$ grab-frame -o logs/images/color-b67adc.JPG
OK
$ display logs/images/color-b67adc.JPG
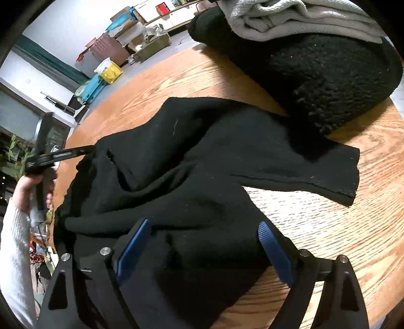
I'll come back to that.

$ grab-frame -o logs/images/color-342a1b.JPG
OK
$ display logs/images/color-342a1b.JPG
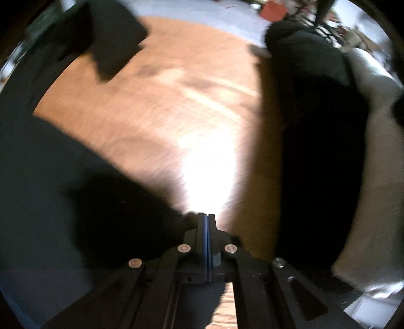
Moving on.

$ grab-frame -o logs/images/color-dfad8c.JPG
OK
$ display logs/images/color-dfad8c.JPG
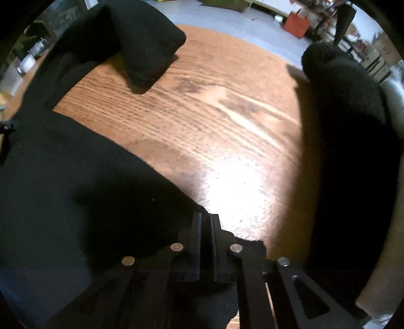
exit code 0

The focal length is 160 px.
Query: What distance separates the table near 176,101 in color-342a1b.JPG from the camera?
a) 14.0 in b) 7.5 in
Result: b
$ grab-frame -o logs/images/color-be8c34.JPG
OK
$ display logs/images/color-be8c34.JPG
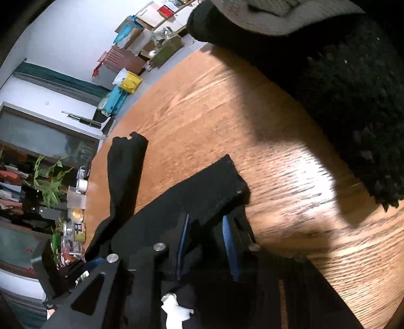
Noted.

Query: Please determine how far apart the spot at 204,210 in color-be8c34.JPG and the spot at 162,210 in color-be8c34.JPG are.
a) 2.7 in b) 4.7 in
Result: a
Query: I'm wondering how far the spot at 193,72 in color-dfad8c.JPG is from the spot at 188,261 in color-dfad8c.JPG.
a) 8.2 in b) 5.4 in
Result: a
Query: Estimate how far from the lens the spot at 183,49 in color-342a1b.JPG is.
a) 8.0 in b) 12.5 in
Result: a
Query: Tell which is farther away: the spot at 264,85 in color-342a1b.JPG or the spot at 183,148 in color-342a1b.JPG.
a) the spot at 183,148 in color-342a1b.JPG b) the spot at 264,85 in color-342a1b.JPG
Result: b
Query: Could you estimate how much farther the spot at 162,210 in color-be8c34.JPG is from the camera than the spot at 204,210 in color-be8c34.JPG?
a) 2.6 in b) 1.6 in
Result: b
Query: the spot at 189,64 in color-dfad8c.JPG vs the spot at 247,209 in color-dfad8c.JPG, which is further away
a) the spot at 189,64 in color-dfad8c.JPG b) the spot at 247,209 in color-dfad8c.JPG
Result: a
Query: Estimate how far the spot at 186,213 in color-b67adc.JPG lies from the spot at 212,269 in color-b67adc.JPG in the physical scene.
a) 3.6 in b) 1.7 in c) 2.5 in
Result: c
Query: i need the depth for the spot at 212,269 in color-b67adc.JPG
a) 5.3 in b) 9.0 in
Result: a
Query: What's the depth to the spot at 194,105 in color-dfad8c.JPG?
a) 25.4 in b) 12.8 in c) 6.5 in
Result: c
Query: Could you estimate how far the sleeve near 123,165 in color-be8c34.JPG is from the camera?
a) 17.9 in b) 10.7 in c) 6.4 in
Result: b
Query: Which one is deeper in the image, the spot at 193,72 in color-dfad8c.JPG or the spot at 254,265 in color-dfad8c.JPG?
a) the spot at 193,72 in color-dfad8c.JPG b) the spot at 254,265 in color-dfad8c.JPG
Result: a
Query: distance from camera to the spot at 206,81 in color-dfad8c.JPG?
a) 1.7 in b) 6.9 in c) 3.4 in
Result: b
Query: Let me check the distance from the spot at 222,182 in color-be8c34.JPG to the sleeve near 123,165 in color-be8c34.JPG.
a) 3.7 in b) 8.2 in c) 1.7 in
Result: b
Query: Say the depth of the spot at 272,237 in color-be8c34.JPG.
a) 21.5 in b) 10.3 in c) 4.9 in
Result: c
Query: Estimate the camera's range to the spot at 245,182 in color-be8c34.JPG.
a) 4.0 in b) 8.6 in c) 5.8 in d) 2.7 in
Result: c
